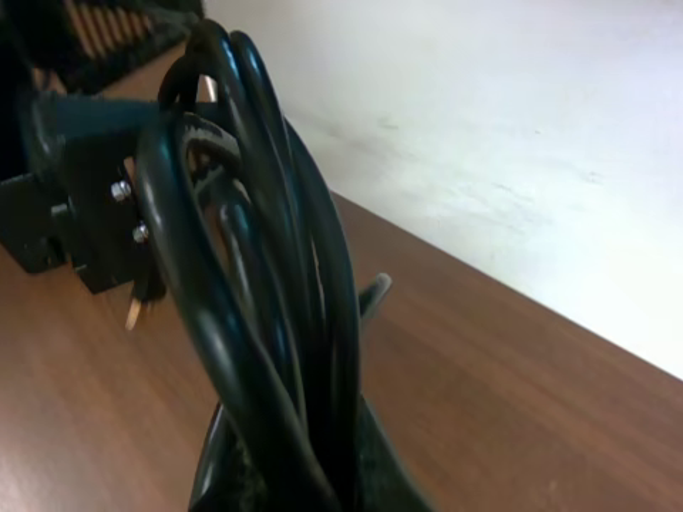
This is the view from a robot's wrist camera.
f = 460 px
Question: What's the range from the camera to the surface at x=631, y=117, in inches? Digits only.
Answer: 16.3

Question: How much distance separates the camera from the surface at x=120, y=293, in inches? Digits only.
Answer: 27.1

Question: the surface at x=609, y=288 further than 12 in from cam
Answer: yep

